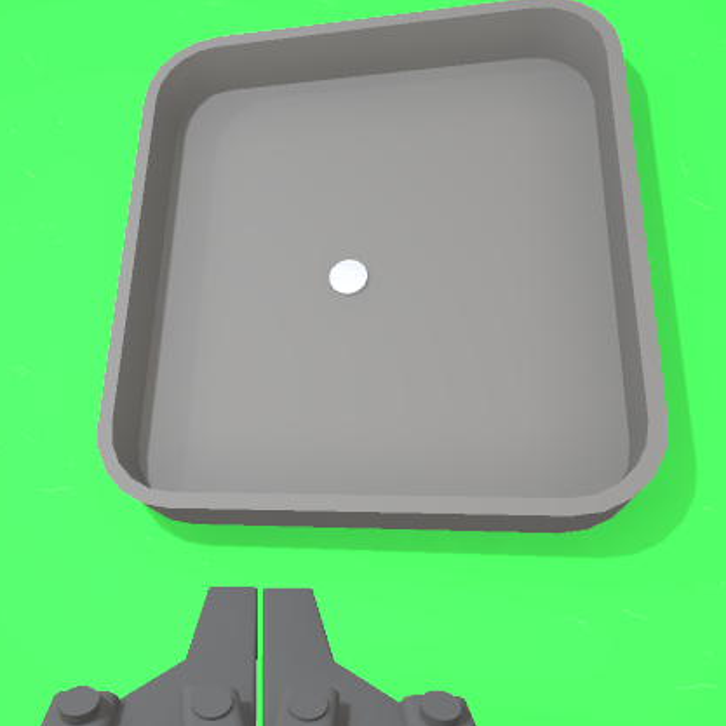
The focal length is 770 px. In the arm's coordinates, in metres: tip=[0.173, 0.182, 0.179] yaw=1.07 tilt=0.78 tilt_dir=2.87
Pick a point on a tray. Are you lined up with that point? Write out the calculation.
Tray: at (453, 300)
Where the gripper would land if it went straight down: (377, 660)
Gap right in the image ~ 0.042 m
Gap up in the image ~ 0.154 m
Image right, in the arm's axes = (cos(yaw), sin(yaw)) = (cos(1.07), sin(1.07)) = (0.480, 0.877)
Image up, in the arm's axes = (-sin(yaw), cos(yaw)) = (-0.877, 0.480)
Move = gap right * image right + gap up * image up = 0.042 * (0.480, 0.877) + 0.154 * (-0.877, 0.480) = (-0.115, 0.111) m
Goal = tip + move = (0.173, 0.182) + (-0.115, 0.111) = (0.058, 0.293) m
Length of the move = sqrt((-0.115)**2 + 0.111**2) = 0.160 m
Lined up (within 0.02 m)? 0.160 >= 0.02, so no
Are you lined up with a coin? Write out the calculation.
Coin: at (349, 277)
Where the gripper would land if it went straight down: (377, 660)
Gap right in the image ~ -0.005 m
Gap up in the image ~ 0.170 m
Image right, in the arm's axes = (cos(yaw), sin(yaw)) = (cos(1.07), sin(1.07)) = (0.480, 0.877)
Image up, in the arm's axes = (-sin(yaw), cos(yaw)) = (-0.877, 0.480)
Move = gap right * image right + gap up * image up = -0.005 * (0.480, 0.877) + 0.170 * (-0.877, 0.480) = (-0.151, 0.077) m
Goal = tip + move = (0.173, 0.182) + (-0.151, 0.077) = (0.022, 0.259) m
Length of the move = sqrt((-0.151)**2 + 0.077**2) = 0.169 m
Lined up (within 0.02 m)? 0.169 >= 0.02, so no
